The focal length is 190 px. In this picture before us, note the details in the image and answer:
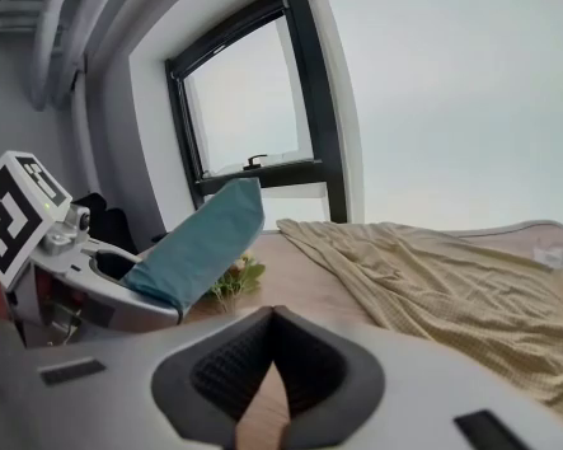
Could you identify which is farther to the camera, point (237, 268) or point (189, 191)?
point (189, 191)

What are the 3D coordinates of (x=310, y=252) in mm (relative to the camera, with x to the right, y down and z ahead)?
(71, 66, 460)

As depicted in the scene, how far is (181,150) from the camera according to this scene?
42.18 inches

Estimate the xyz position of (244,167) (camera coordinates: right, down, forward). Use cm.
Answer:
(-20.7, -32.7, 103.7)

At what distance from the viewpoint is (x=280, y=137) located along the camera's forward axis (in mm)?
896

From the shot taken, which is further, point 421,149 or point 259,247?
point 421,149

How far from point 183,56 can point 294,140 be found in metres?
0.910

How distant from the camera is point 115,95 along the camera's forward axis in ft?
2.774

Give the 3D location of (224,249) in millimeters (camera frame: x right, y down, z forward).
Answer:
(-49, 22, 160)

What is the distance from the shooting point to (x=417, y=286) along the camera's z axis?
272 millimetres

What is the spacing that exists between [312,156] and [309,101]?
0.800 ft

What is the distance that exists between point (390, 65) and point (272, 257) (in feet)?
2.787

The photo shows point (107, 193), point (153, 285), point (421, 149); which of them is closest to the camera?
point (153, 285)

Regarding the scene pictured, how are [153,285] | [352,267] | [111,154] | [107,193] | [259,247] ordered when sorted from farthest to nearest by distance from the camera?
[107,193], [111,154], [259,247], [352,267], [153,285]

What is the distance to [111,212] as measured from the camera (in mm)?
938

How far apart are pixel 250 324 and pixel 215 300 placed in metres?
0.298

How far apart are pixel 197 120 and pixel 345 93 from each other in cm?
89.6

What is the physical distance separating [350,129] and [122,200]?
1.615m

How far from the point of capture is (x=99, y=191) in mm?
1090

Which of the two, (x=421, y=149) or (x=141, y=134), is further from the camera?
(x=141, y=134)

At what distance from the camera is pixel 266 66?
762mm

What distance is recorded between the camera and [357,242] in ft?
1.424

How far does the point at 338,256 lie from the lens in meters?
0.399
